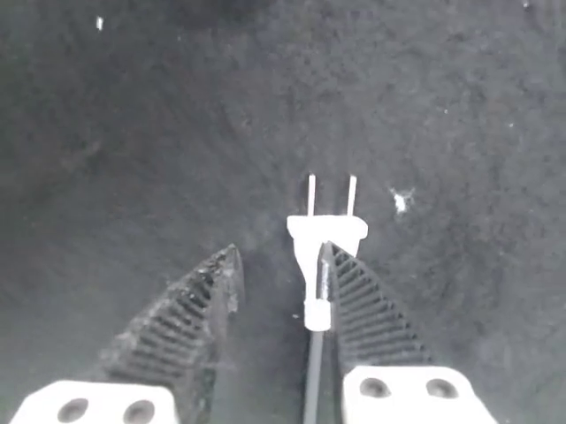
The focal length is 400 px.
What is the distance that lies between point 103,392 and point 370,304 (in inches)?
2.41

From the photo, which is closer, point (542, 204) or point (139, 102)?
point (139, 102)

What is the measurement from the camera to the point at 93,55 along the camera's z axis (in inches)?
4.40

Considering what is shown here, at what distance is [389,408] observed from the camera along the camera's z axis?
0.071 meters

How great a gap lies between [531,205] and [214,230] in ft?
0.361

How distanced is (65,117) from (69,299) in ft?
0.180

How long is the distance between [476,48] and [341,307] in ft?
0.305

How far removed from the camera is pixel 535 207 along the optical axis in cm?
14.2

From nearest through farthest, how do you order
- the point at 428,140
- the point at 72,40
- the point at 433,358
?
the point at 433,358 < the point at 72,40 < the point at 428,140

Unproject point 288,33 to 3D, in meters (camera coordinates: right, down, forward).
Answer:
(0.003, -0.051, 0.118)

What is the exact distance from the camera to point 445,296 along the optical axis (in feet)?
0.470

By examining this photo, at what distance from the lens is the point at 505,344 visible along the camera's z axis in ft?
0.496

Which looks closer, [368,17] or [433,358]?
[433,358]

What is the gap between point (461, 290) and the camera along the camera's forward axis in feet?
0.472

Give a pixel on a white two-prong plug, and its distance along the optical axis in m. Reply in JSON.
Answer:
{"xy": [327, 231], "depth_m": 0.130}

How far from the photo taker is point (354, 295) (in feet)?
0.334

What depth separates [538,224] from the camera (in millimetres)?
144

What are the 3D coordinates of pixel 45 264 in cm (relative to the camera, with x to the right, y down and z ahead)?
(-7.0, 1.8, 12.1)
